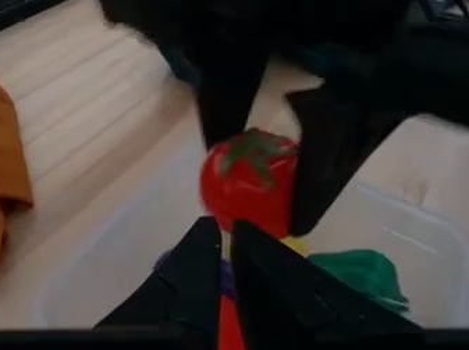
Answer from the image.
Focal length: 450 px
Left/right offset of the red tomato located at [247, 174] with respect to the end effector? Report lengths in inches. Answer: 0.7 inches right
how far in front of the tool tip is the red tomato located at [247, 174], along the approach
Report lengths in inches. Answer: 3.6 inches
